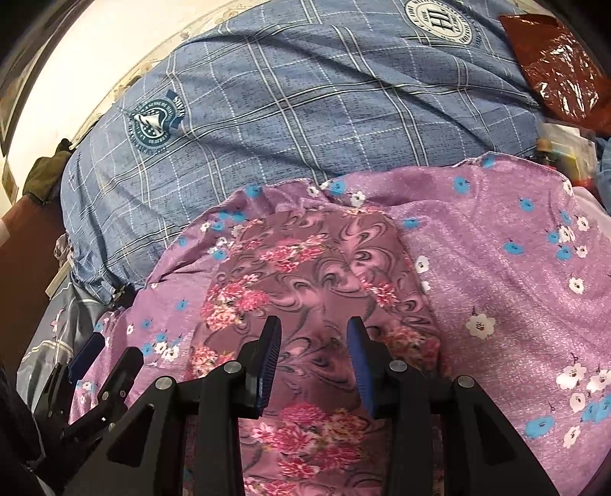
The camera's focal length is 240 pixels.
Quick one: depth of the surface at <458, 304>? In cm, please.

The depth is 18.4 cm.

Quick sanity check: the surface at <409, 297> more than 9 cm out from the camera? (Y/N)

Y.

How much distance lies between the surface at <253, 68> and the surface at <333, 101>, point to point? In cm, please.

Estimated: 15.6 cm.

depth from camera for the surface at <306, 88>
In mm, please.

I'd say 294 mm.

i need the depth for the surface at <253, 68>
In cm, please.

Looks like 28.7 cm.

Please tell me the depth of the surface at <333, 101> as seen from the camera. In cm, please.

Roughly 29.7 cm.

